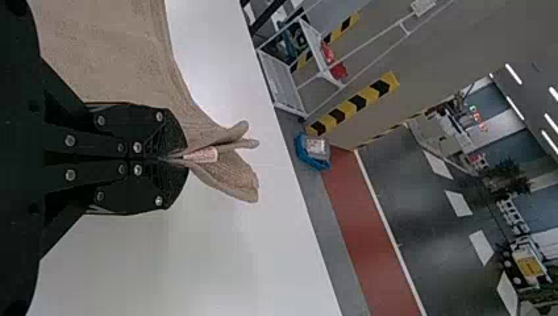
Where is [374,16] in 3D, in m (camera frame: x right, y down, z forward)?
(0.675, -1.040, 2.105)

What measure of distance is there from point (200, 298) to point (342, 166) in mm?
2495

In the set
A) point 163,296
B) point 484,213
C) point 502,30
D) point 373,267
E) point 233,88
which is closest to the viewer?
point 163,296

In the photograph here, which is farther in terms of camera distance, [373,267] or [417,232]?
[417,232]

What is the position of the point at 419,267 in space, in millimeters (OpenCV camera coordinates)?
(1386, 1135, 2896)

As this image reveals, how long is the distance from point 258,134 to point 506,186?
49.653 ft

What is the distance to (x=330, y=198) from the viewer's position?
7.289 ft

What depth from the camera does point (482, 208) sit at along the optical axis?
8870mm

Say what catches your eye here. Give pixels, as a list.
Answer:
- small label (200, 154)

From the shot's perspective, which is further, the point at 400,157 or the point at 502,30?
the point at 400,157

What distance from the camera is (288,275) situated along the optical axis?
350 mm

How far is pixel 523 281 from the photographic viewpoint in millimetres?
6531

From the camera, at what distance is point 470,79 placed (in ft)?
7.355

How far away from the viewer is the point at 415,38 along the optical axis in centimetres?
187.2

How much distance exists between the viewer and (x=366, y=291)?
1988mm

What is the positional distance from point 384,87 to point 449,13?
567mm

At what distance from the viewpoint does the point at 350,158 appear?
2.922m

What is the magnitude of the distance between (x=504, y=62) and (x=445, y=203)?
3.853 metres
